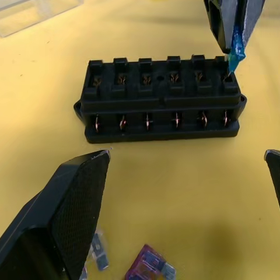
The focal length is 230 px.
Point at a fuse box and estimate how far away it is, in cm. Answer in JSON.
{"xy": [160, 100], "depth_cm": 12.9}
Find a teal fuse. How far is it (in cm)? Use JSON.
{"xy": [234, 55], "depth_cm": 11.0}
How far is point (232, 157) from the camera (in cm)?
13.8
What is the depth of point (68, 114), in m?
0.158
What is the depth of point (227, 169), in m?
0.132
